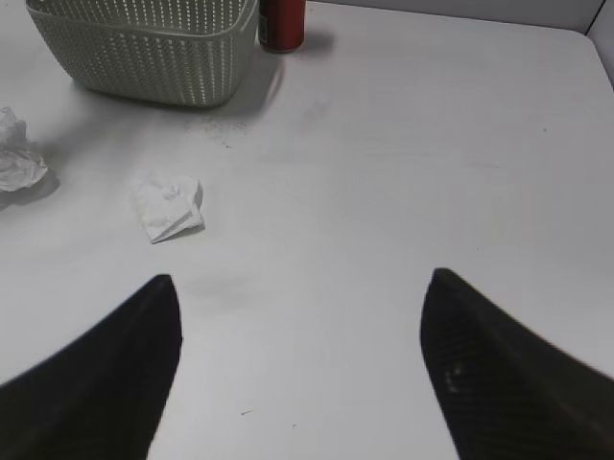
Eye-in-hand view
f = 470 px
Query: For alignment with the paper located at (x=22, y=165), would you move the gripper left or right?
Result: left
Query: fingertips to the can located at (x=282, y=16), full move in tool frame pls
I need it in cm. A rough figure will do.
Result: 1 cm left, 6 cm up, 43 cm forward
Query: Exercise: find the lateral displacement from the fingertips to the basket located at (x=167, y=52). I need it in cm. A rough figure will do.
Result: 11 cm left
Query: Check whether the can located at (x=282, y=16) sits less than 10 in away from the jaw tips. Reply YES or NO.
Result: NO
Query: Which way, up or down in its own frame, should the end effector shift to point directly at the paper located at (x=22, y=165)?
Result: down
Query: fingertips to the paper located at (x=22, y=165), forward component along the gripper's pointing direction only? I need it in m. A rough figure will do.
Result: about 0.29 m
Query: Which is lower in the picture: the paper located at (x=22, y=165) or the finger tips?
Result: the finger tips
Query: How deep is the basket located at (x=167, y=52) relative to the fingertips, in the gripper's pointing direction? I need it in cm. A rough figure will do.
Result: about 33 cm
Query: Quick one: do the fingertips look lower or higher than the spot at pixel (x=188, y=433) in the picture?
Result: higher
